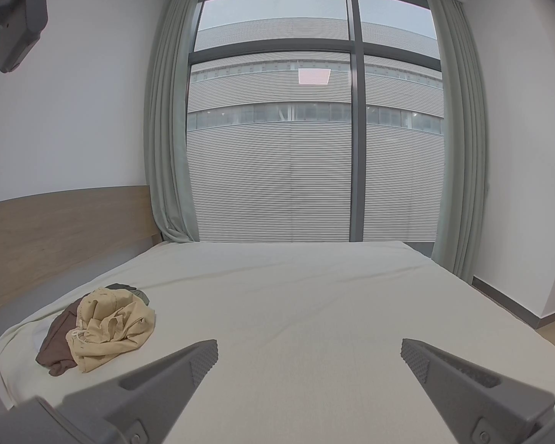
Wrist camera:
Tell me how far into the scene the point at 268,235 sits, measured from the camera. about 1.625 m
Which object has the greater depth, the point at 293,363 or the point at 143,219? the point at 143,219
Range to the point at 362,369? about 0.344 m
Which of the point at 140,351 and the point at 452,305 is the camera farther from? the point at 452,305
